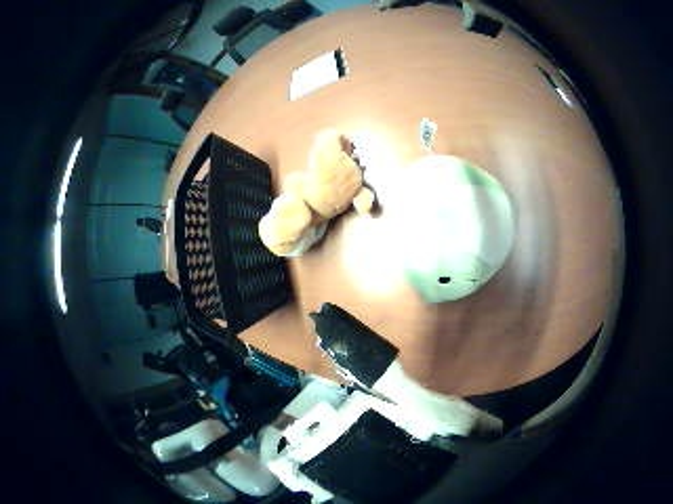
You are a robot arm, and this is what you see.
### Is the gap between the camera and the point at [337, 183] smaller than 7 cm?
Nope.

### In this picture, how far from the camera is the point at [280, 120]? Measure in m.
Approx. 0.298 m.

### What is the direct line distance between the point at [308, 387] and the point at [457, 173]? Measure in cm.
Approx. 46.5 cm.

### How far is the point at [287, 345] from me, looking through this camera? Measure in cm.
Approx. 31.3 cm.

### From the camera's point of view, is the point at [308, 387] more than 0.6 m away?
Nope.

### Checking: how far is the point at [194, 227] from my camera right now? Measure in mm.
Approx. 363 mm.

